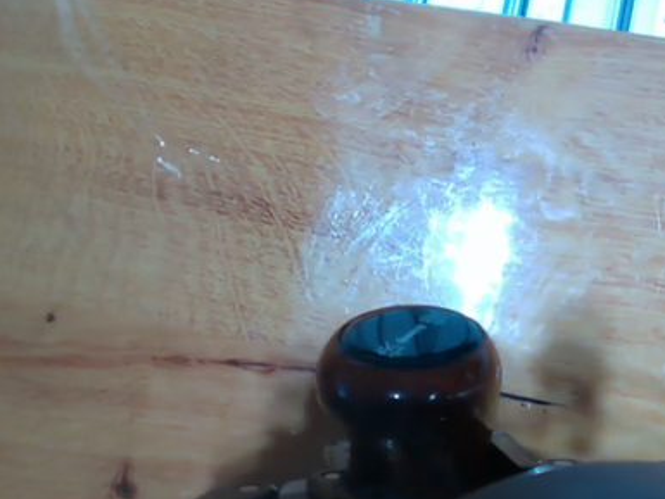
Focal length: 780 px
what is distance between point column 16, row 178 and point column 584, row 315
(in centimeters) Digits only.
27.1
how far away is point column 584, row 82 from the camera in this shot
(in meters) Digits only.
0.357
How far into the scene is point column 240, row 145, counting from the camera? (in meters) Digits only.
0.366
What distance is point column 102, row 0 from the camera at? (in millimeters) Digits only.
377
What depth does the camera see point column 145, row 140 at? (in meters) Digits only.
0.369
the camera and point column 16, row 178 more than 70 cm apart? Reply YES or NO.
NO
